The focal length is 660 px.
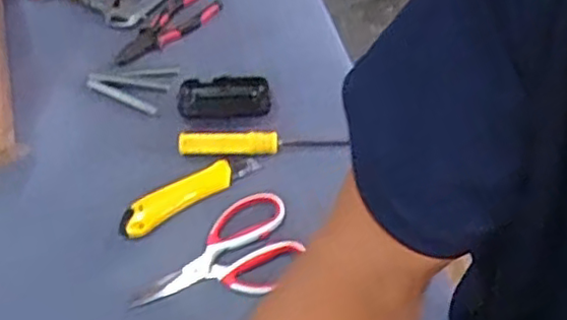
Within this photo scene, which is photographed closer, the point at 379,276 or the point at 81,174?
the point at 379,276

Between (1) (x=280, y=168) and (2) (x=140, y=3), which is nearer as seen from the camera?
(1) (x=280, y=168)

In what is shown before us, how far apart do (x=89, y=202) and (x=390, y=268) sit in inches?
19.48

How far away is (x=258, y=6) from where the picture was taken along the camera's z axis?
88.9 cm

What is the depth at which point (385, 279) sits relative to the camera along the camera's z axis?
0.32 metres

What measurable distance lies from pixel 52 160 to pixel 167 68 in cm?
18.2

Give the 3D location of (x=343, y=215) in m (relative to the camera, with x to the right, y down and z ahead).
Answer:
(0.031, 0.029, 0.342)

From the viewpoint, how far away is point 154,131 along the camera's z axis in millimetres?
782

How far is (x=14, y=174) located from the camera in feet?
2.52

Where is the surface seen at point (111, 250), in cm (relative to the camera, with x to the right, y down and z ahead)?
(-18.8, 9.9, 72.6)

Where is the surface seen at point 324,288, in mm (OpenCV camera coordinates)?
(20, 63, 325)

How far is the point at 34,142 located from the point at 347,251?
0.56 metres

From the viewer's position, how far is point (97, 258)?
723mm

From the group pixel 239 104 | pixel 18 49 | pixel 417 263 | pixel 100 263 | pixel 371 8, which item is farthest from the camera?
pixel 371 8

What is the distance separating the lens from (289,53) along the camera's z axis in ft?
2.73

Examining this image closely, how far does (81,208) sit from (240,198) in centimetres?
17.5

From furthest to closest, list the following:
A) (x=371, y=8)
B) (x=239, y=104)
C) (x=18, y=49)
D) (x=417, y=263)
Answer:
(x=371, y=8), (x=18, y=49), (x=239, y=104), (x=417, y=263)

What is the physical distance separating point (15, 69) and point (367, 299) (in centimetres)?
67.6

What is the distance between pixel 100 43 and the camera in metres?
0.86

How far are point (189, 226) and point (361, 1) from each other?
4.247 ft

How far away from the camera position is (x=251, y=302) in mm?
690

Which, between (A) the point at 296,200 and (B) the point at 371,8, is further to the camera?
(B) the point at 371,8

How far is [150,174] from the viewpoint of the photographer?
0.76 m
